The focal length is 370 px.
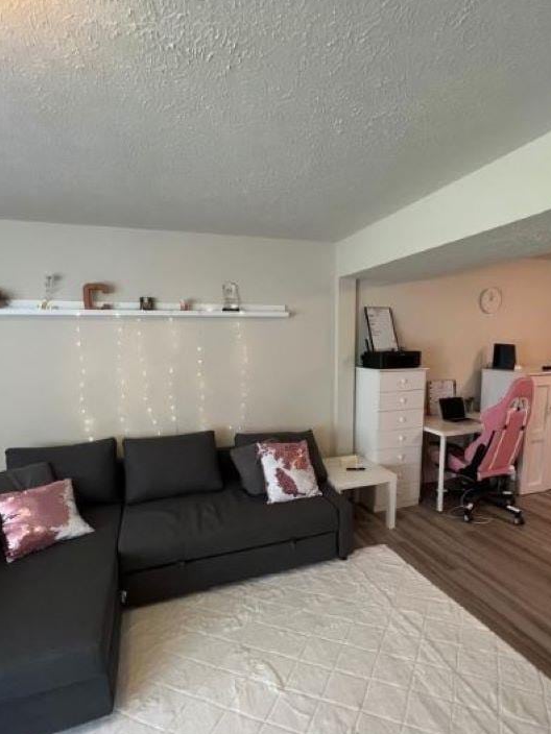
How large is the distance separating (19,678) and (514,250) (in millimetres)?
3232

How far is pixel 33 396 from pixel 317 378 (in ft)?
7.51

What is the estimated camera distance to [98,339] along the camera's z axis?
8.95ft

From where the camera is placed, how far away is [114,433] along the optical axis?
9.16 ft

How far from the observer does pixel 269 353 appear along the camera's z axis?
3188 mm

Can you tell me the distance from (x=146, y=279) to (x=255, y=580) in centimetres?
228

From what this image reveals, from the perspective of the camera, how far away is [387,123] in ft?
4.90

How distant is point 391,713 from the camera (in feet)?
4.67

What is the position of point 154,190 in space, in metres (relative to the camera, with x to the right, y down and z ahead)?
(-0.67, -0.97, 2.08)

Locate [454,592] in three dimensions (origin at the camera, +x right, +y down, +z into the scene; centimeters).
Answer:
(107, 137, 215)

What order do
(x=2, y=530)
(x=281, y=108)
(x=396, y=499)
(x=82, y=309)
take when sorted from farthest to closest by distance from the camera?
(x=396, y=499) → (x=82, y=309) → (x=2, y=530) → (x=281, y=108)

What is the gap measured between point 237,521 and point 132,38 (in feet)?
7.22

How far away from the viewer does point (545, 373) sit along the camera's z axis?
11.4 feet

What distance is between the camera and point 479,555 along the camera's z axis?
8.34 feet

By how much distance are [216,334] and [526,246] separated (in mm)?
2153

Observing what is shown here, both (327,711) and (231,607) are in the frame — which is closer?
(327,711)

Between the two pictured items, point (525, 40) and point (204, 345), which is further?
point (204, 345)

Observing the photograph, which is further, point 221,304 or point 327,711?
point 221,304

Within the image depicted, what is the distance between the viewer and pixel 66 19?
991 mm

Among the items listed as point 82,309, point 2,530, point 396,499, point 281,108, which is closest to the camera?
point 281,108

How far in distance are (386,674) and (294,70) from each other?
239 centimetres

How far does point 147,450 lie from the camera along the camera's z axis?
2576 mm

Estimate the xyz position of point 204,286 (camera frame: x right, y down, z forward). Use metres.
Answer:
(-0.58, -0.64, 2.98)
